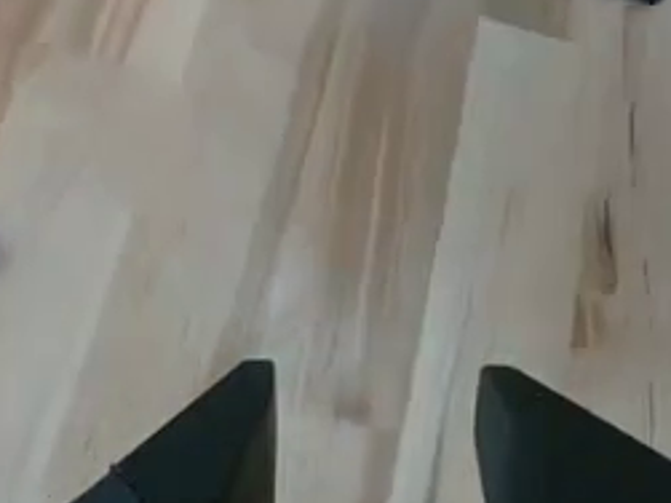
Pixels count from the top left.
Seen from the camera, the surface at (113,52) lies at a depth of 26.4 cm.
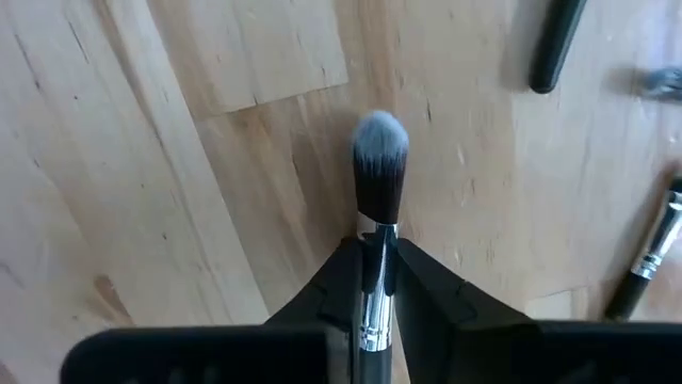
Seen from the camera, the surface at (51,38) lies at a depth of 7.7 cm.
